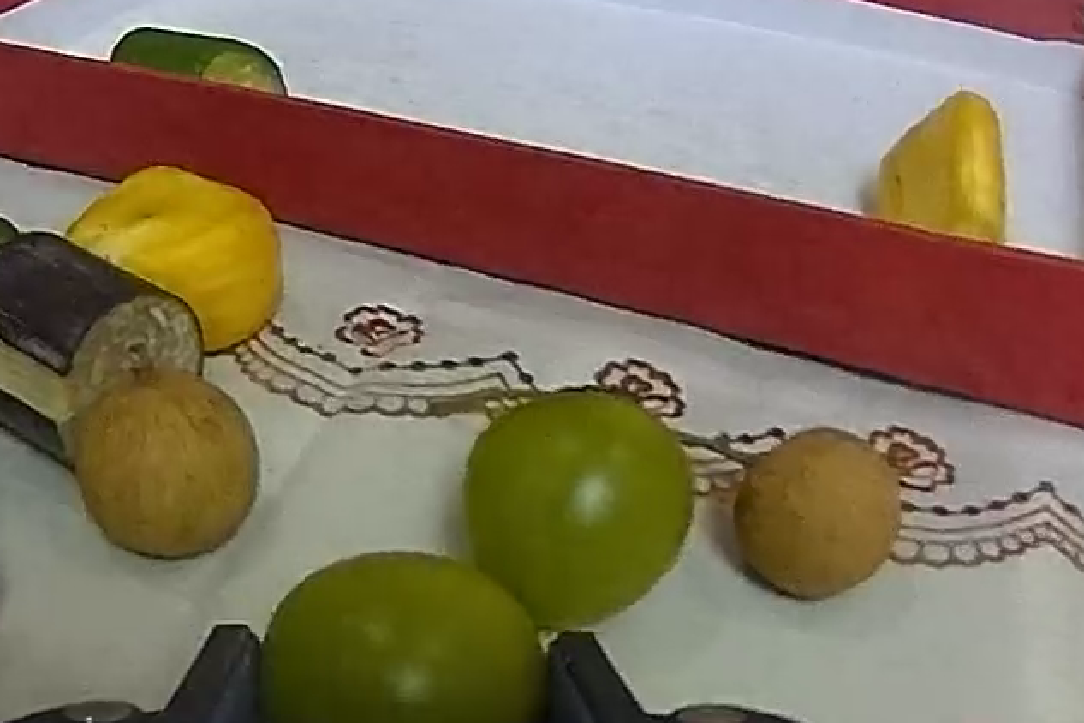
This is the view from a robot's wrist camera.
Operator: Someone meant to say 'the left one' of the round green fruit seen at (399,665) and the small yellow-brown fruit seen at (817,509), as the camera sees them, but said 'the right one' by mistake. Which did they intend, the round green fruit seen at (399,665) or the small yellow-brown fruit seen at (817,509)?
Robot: The round green fruit.
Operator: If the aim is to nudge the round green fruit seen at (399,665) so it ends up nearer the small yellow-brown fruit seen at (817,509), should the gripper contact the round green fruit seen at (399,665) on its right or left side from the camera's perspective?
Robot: Left.
